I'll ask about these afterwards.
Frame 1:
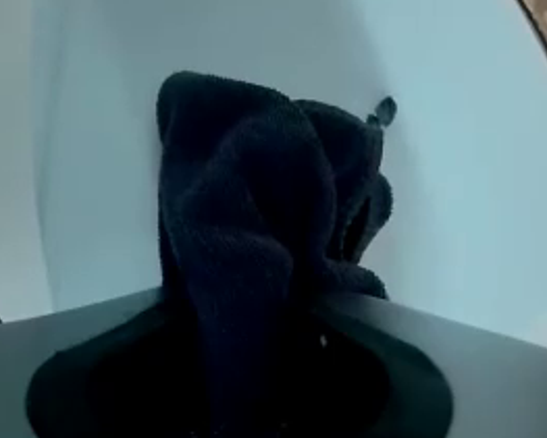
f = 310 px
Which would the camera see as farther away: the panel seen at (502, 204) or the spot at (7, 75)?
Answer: The panel seen at (502, 204)
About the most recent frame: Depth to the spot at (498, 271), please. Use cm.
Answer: 22.5 cm
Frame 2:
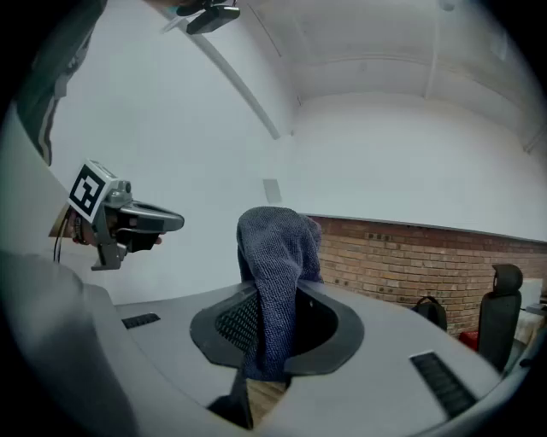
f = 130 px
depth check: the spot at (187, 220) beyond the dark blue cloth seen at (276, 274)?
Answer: Yes
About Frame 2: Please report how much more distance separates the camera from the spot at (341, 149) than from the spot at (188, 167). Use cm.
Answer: 51.2 cm
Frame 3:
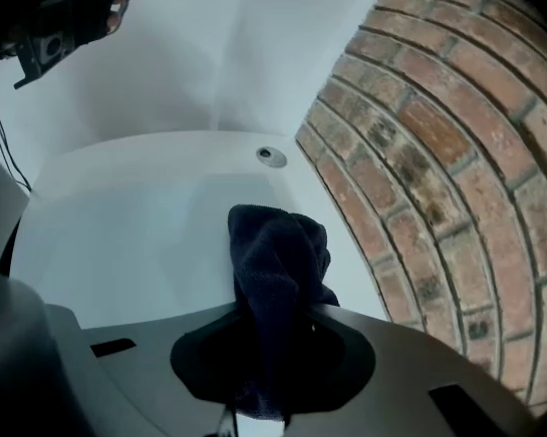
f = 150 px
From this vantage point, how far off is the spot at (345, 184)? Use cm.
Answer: 26.8 cm
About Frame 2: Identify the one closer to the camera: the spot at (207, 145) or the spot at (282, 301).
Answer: The spot at (282, 301)
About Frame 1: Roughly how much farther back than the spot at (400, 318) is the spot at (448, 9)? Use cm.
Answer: 15.2 cm
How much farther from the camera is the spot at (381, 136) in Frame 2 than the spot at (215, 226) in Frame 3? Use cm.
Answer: 74.3 cm
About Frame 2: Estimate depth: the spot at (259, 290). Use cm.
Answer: 8.4 cm
